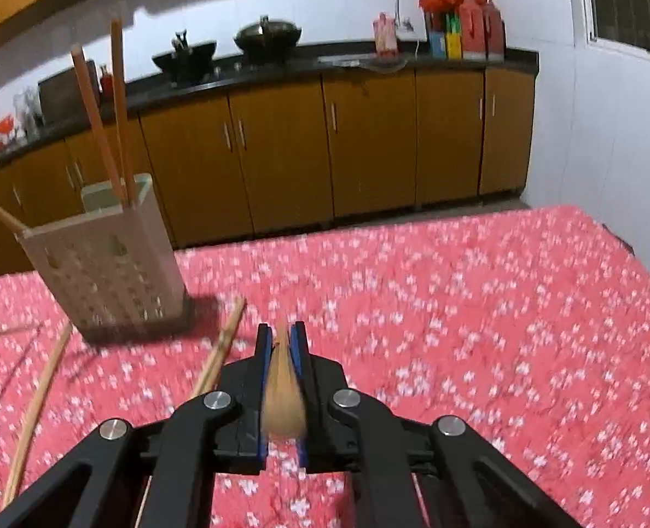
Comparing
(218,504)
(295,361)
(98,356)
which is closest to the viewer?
(295,361)

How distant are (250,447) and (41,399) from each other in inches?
11.95

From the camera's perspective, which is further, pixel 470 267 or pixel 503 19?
pixel 503 19

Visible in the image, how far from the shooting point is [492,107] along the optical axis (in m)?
1.371

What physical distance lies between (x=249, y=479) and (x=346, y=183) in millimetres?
1397

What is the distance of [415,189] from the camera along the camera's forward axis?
1.567 meters

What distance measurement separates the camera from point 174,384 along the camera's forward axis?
25.2cm

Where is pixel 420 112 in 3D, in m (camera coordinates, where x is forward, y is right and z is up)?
(1.343, 0.436, 0.652)

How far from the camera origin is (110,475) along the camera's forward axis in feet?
0.157

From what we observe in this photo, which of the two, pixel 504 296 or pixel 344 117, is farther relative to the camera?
pixel 344 117

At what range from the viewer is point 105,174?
120.2 centimetres

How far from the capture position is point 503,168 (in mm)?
1588

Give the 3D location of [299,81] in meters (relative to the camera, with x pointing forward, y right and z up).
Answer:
(1.181, -0.085, 0.708)

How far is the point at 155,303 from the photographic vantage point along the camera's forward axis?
275 mm

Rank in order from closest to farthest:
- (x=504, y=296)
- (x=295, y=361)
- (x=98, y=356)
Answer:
1. (x=295, y=361)
2. (x=98, y=356)
3. (x=504, y=296)

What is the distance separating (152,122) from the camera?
1137mm

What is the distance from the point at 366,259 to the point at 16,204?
1.752m

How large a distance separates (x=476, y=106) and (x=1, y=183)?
2.357 metres

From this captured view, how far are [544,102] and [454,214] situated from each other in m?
0.804

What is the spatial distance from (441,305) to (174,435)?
0.294 metres

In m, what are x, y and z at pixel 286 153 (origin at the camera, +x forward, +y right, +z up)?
(1.343, -0.151, 0.457)

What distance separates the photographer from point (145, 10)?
1.232 m
